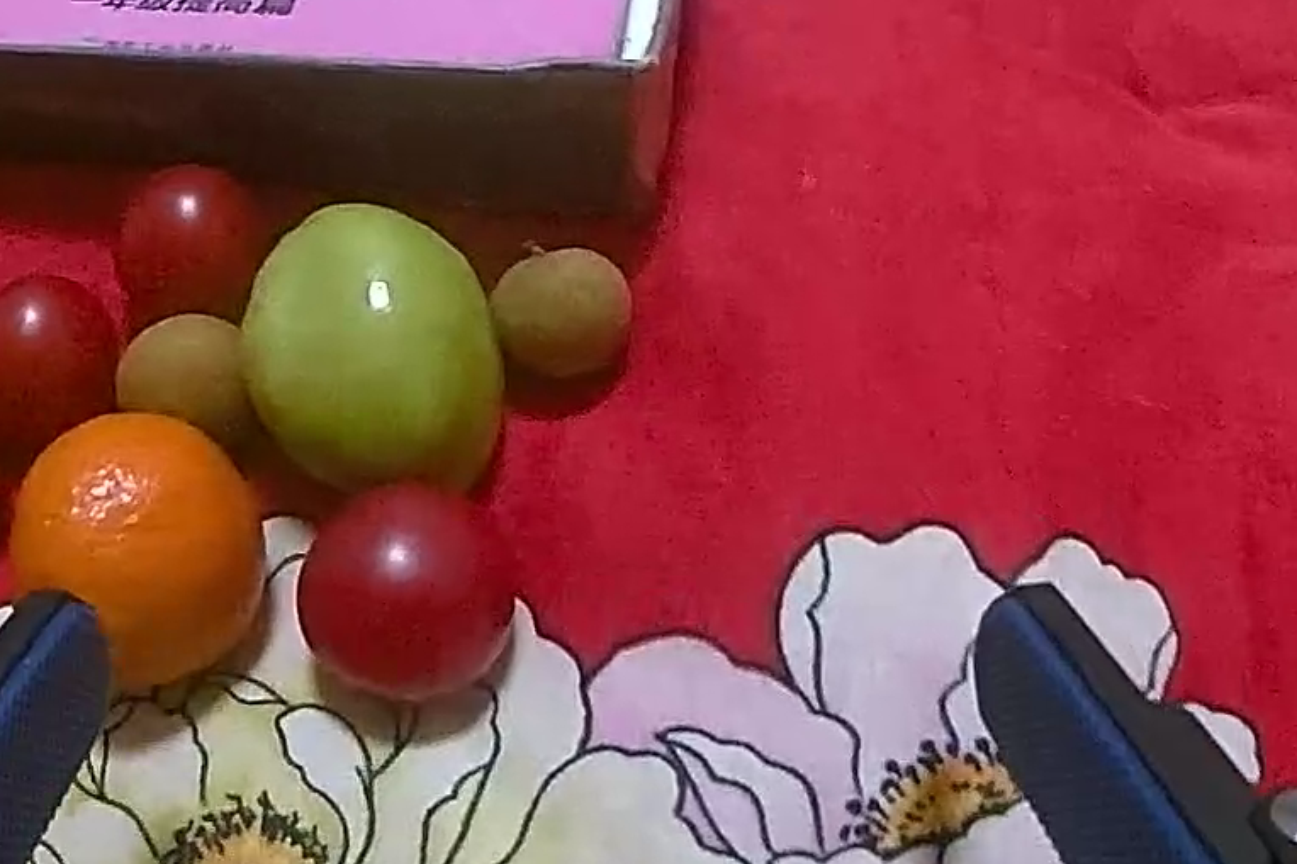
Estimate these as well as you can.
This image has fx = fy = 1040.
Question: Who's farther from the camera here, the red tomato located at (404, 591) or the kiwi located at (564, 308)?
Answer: The kiwi.

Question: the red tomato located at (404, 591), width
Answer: 30 mm.

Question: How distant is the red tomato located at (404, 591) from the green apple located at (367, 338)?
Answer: 39 mm.

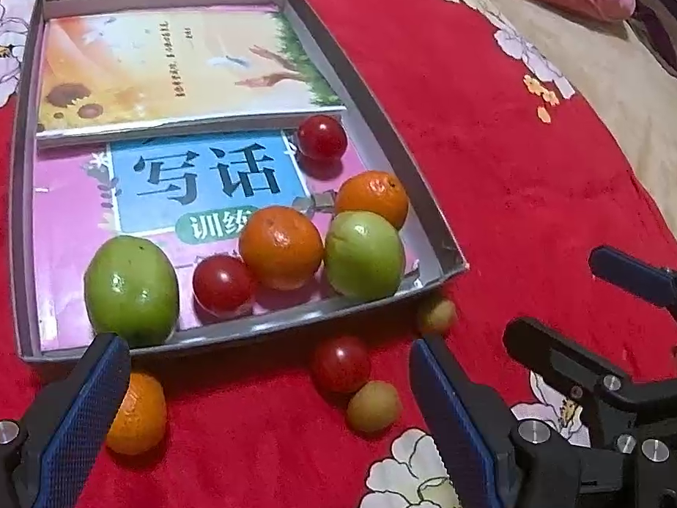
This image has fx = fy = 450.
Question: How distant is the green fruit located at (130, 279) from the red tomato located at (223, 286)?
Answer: 45 mm.

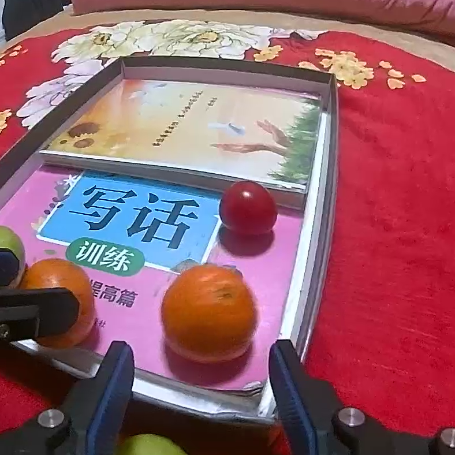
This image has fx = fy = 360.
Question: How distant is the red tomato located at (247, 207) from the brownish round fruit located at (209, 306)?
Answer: 72 mm.

